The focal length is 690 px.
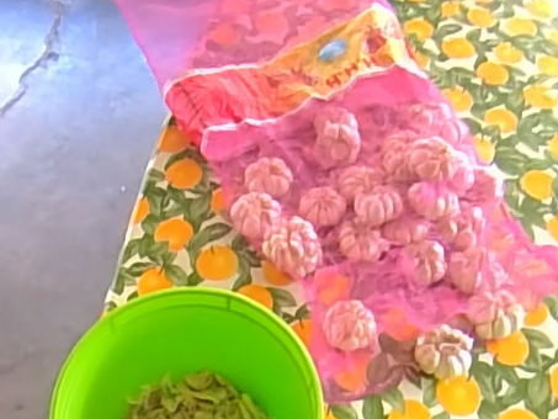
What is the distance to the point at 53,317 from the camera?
152.0 cm

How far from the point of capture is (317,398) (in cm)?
57.2

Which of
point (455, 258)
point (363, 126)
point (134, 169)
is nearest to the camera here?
point (455, 258)

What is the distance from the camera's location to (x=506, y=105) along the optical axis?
39.23 inches

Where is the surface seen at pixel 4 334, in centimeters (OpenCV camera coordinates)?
(-60.6, 27.6, 148.9)

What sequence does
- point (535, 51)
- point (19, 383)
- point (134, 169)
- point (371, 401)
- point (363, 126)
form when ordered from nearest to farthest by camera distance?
point (371, 401) → point (363, 126) → point (535, 51) → point (19, 383) → point (134, 169)

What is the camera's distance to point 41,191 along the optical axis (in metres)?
1.696

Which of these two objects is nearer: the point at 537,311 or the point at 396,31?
the point at 537,311

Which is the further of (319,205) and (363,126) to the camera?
(363,126)

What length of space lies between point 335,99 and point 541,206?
0.294 metres

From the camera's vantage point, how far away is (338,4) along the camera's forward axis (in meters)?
1.086

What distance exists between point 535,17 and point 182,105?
0.593m

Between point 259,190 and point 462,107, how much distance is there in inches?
12.81

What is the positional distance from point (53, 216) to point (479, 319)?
3.924 ft

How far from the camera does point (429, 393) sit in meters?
0.730

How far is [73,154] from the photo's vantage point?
5.787ft

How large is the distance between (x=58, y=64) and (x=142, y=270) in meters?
1.333

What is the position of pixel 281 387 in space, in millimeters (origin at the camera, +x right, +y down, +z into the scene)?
(2, 166, 640)

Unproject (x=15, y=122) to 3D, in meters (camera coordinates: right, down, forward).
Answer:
(-0.696, -0.229, 1.797)

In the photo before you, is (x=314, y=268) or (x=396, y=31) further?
(x=396, y=31)

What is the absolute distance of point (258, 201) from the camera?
0.818 meters

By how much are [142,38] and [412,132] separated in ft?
1.503

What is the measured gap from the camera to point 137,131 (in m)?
1.832
